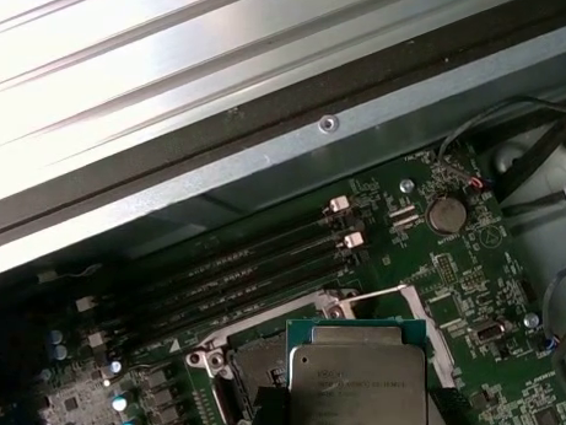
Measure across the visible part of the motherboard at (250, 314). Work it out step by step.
Actual size ≈ 28.3 cm
Edge pixels: (34, 325), (537, 301)
Apparent size = √((537 - 34)² + (325 - 301)²) = 504 px
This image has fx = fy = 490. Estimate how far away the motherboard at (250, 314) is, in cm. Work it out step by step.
Distance = focal length · actual size / apparent size = 490 · 28.3 / 504 = 27.5 cm
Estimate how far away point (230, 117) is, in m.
0.13
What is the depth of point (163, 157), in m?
0.13
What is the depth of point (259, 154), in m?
0.13
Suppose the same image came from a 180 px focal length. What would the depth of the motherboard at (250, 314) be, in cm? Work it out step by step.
Distance = focal length · actual size / apparent size = 180 · 28.3 / 504 = 10.1 cm
